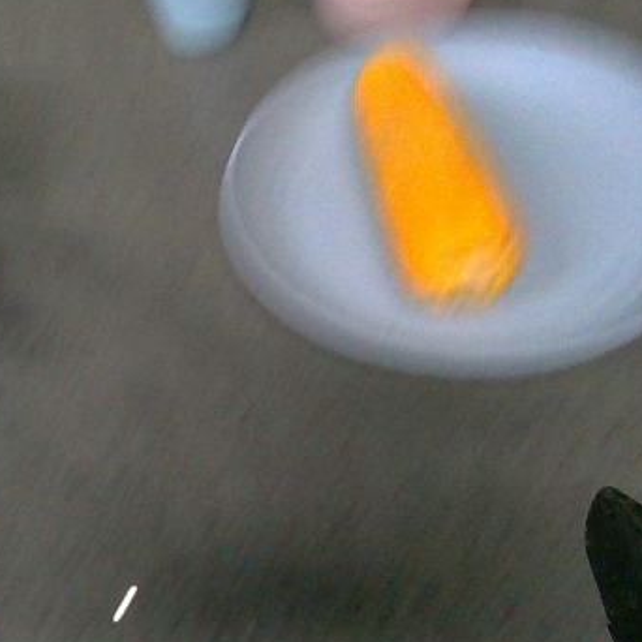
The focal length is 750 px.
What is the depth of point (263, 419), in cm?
31.9
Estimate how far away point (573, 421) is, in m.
0.294
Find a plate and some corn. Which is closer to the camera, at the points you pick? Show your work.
Plate: at (620, 158), depth ≈ 35.9 cm
Corn: at (453, 233), depth ≈ 30.2 cm
Comparison: 30.2 < 35.9
Closer to the camera: corn
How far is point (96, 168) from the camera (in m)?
0.443
